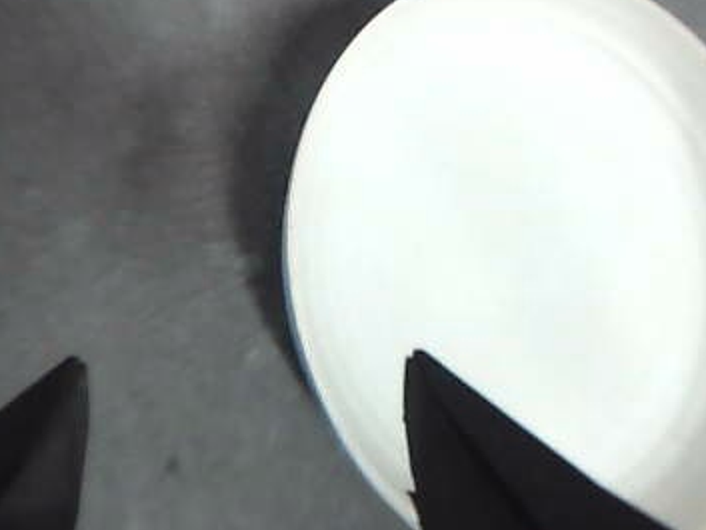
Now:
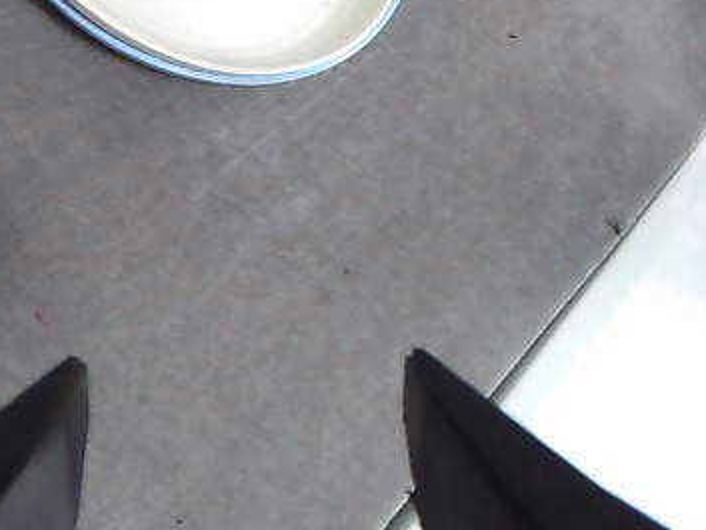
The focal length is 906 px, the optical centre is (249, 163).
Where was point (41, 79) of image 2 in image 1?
[314, 513]
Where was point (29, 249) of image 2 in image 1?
out of view
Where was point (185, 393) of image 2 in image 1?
out of view
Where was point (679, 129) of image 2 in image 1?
out of view
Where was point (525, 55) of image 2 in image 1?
out of view
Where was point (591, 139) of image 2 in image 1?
out of view
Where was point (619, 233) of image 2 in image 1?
out of view
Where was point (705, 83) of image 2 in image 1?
out of view
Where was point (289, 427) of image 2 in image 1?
out of view
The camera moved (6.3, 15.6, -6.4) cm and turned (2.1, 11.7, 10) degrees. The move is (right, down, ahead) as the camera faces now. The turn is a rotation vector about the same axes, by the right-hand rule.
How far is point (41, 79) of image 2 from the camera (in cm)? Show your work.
Match in image 1: (314, 513)
Lens distortion: small
Corrected for the turn = (314, 513) rotated by (-2.1, -11.7, -10) degrees = (193, 551)
Shift in y = 551 − 79 = 472 px
Pixels from centre = 551 − 163 = 388 px
Depth = (focal length × move down − pixels from centre × move ahead) ÷ shift = (906 × 15.6 − 388 × (-6.4)) ÷ 472 = (14133.6 − (-2483.2)) ÷ 472 = 16616.8 ÷ 472 = 35.2 cm
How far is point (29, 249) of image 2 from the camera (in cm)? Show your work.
Match in image 1: out of view, so can't triangulate
Depth ≈ 33.0 cm
